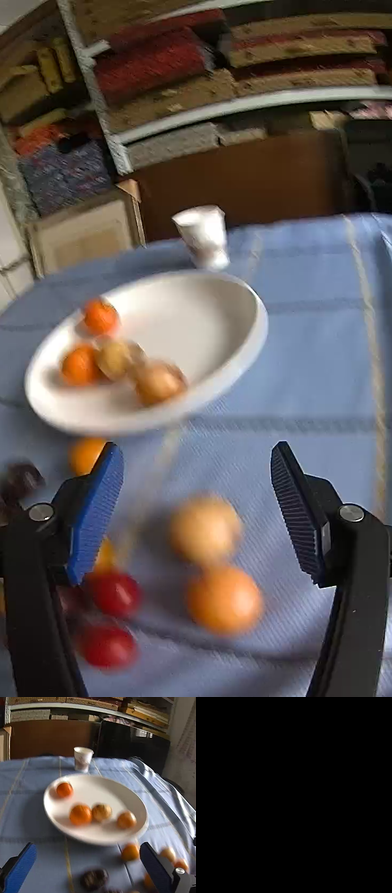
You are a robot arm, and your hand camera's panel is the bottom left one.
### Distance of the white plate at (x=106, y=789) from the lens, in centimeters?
From where the picture was taken, the white plate at (x=106, y=789) is about 40 cm away.

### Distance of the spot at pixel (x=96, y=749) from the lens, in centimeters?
From where the picture was taken, the spot at pixel (x=96, y=749) is about 128 cm away.

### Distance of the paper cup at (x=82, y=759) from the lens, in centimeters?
From where the picture was taken, the paper cup at (x=82, y=759) is about 46 cm away.

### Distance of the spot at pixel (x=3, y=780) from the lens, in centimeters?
From where the picture was taken, the spot at pixel (x=3, y=780) is about 36 cm away.

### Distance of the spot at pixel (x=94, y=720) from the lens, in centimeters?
From where the picture was taken, the spot at pixel (x=94, y=720) is about 123 cm away.

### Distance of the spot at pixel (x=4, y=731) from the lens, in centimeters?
From where the picture was taken, the spot at pixel (x=4, y=731) is about 85 cm away.

